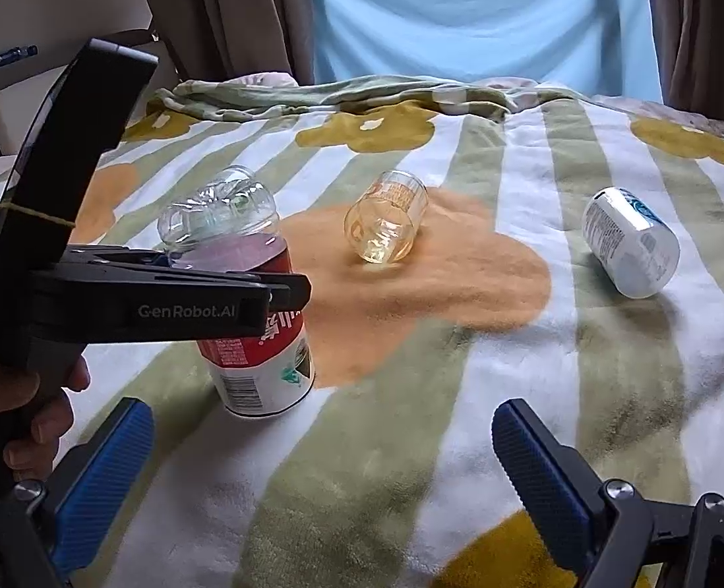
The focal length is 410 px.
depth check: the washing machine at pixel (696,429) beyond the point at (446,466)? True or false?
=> Can't see any washing machine.
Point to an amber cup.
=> (385,225)
